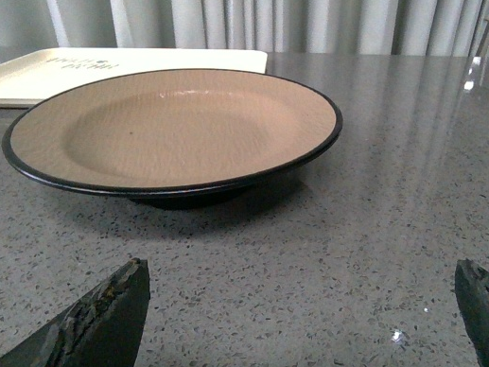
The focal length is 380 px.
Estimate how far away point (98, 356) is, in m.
0.075
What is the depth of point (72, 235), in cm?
22.4
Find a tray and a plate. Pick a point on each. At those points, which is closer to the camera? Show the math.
Tray: at (17, 72), depth ≈ 54.3 cm
Plate: at (173, 129), depth ≈ 31.4 cm
Comparison: 31.4 < 54.3
Closer: plate
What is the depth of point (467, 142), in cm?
35.0
